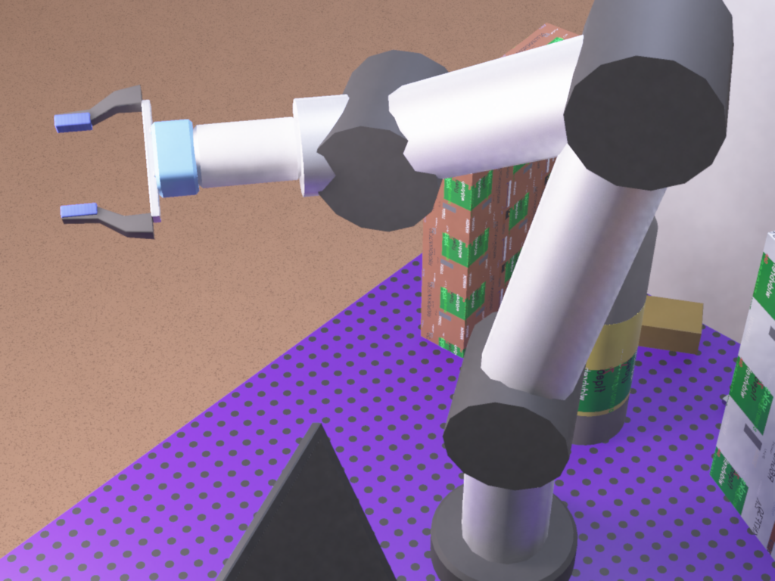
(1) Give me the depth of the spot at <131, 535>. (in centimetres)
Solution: 120 centimeters
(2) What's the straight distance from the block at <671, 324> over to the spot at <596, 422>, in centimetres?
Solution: 16 centimeters
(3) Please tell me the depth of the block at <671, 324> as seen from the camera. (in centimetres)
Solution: 136 centimeters
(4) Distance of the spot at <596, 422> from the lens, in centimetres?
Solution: 126 centimeters
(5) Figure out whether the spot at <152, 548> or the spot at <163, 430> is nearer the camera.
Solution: the spot at <152, 548>
